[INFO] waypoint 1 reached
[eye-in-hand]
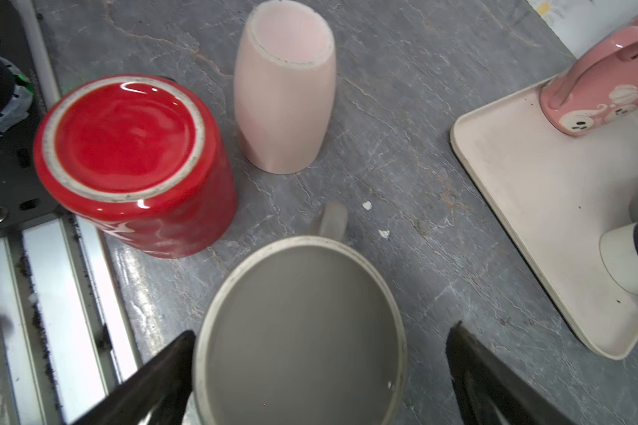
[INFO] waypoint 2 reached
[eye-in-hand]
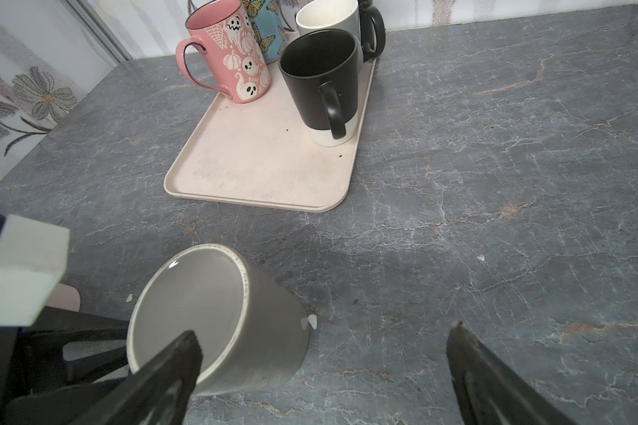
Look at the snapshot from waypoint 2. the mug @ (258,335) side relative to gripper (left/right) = left
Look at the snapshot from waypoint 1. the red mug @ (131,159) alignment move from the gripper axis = 0.094 m left and 0.050 m up
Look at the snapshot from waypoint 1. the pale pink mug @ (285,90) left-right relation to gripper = left
